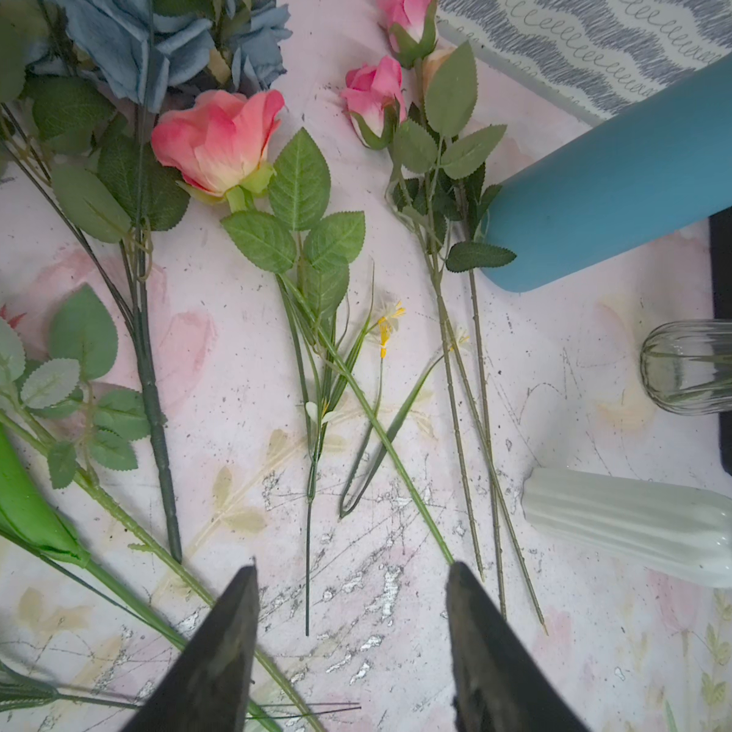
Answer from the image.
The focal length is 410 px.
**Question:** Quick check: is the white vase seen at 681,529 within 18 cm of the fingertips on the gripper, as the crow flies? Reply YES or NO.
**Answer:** NO

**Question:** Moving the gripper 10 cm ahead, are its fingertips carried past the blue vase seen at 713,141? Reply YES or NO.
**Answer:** NO

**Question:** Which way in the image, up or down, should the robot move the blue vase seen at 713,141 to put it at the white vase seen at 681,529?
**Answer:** down

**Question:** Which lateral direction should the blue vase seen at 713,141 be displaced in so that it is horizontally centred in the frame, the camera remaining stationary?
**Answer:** left

